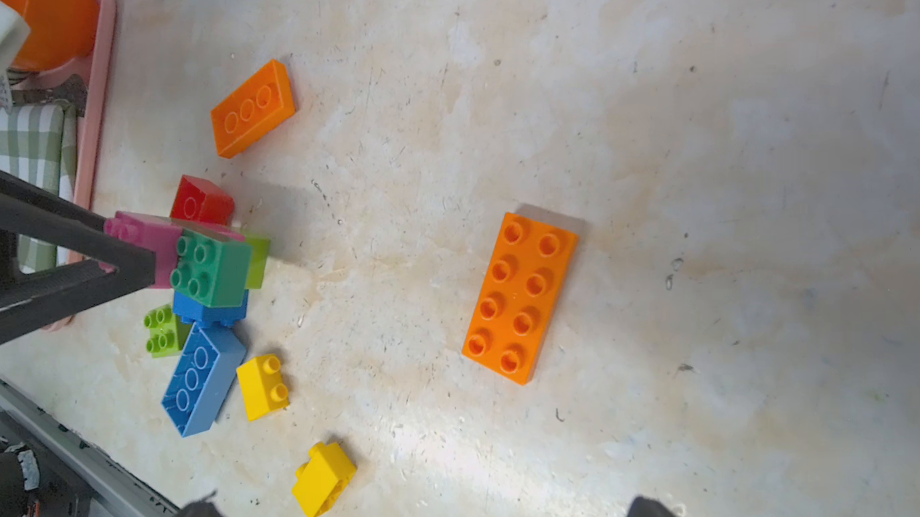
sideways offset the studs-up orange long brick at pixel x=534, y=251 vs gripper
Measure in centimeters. Estimate: 4.4 cm to the right.
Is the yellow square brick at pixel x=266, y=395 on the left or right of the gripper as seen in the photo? Going by the photo, left.
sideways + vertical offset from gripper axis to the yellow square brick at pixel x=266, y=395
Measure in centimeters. Move 9.3 cm to the left and 9.6 cm down.
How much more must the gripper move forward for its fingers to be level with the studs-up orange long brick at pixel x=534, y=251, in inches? Looks like 4.2 in.
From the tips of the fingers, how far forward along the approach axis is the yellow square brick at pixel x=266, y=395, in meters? 0.135 m or so.
